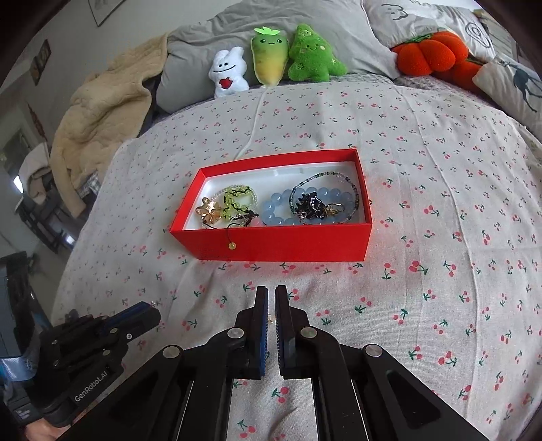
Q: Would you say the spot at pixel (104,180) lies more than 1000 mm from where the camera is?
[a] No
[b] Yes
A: [a]
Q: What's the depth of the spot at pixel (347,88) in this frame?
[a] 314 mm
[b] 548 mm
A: [a]
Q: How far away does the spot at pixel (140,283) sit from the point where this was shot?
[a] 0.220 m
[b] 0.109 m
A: [a]
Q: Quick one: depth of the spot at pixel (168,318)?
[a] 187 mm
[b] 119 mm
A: [a]
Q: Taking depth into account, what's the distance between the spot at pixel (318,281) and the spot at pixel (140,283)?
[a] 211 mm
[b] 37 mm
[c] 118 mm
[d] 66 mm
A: [a]
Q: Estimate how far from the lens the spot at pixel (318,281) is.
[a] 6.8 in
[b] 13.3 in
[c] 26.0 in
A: [a]
